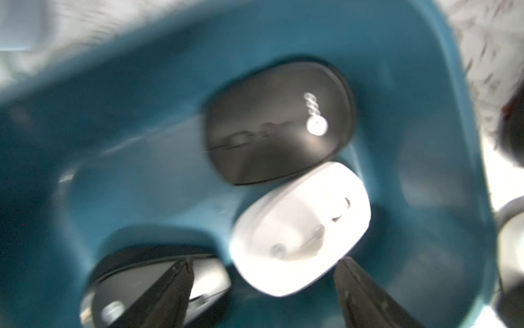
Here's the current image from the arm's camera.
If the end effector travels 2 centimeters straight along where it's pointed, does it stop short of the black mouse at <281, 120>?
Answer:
Yes.
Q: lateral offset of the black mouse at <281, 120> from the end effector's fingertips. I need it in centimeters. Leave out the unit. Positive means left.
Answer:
-1.2
